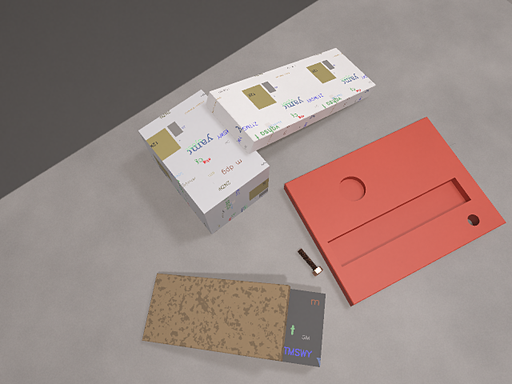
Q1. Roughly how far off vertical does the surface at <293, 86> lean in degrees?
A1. 68

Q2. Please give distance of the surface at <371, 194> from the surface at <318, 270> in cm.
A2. 6.4

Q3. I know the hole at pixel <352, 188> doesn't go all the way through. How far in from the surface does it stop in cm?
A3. 0.5

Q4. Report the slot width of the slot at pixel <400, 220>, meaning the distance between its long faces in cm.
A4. 1.9

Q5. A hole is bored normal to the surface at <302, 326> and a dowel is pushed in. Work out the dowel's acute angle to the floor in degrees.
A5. 90

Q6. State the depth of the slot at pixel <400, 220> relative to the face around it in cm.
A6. 0.6

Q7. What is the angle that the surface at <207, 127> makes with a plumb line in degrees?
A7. 90

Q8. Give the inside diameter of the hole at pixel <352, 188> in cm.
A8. 1.8

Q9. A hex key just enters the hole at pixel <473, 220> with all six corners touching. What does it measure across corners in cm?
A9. 0.8

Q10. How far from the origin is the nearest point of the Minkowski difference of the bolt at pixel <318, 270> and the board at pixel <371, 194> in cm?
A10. 0.5

